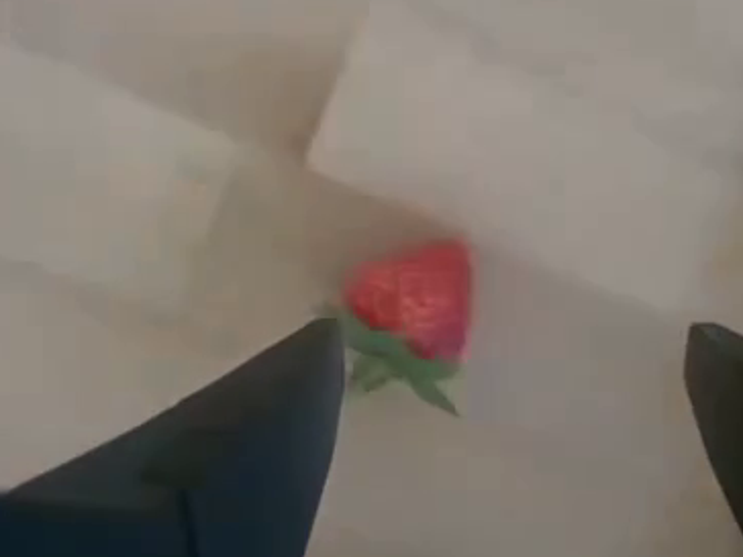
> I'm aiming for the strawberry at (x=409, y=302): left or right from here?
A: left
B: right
A: left
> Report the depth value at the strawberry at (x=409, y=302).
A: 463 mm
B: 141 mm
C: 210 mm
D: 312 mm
B: 141 mm
